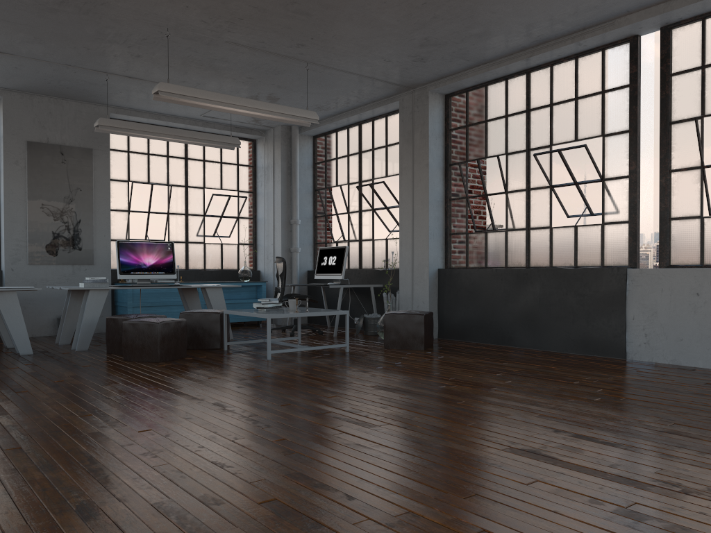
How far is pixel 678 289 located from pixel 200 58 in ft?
18.1

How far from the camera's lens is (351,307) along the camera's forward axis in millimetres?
9407

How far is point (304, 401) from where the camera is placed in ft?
13.4

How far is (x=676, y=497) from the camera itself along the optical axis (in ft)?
7.62

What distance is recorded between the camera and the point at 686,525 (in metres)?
2.07

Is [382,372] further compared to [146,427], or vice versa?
[382,372]

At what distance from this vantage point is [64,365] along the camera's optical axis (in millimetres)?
5703

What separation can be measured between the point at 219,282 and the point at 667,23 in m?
6.70

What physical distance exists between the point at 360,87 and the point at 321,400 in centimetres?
513

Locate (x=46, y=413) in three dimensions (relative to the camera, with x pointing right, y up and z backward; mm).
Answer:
(-1866, -789, -3722)

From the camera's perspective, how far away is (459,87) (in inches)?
302

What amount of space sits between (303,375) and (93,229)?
5132 millimetres

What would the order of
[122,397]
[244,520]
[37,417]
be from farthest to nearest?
[122,397] > [37,417] > [244,520]

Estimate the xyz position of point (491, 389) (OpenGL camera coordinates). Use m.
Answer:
(0.98, -0.77, -4.46)

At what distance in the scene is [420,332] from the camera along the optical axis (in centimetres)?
676

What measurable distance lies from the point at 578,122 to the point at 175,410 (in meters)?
5.09

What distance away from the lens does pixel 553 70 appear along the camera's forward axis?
6772 millimetres

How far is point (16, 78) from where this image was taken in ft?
24.9

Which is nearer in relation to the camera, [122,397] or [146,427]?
[146,427]

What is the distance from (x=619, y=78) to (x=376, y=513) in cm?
556

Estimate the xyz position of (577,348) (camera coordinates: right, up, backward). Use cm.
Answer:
(231, -68, -641)

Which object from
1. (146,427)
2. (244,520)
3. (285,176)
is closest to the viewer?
(244,520)
